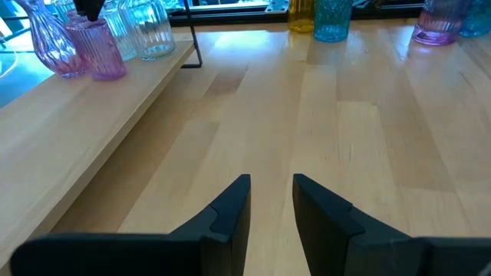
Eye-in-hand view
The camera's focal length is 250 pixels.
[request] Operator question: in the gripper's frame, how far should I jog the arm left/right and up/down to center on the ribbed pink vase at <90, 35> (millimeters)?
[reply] left: 202 mm, up: 73 mm
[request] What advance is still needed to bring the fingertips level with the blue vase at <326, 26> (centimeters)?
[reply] 38.9 cm
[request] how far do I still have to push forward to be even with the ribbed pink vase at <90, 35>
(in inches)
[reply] 9.0 in
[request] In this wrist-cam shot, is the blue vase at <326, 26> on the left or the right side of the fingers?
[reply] right
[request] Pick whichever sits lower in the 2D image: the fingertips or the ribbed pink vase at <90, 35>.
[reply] the fingertips
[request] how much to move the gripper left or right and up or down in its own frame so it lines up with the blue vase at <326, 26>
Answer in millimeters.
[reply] right: 129 mm, up: 97 mm
